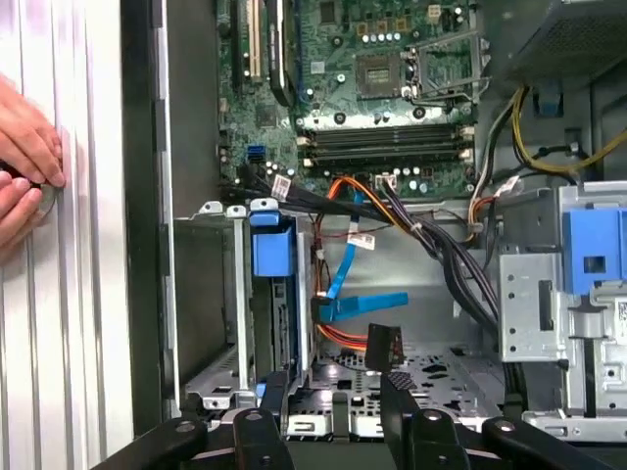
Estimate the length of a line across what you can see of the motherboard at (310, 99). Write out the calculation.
Real size ≈ 24.6 cm
Opposite edges: (220, 99), (476, 99)
Size in the image = 476 - 220 = 256 px
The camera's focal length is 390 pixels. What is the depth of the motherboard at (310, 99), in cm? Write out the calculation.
Depth = focal length * real size / size in the image = 390 * 24.6 / 256 = 37.5 cm
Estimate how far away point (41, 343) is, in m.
0.435
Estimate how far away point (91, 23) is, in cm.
42.9
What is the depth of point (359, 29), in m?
0.368
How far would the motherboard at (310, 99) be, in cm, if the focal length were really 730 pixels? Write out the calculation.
Depth = focal length * real size / size in the image = 730 * 24.6 / 256 = 70.1 cm
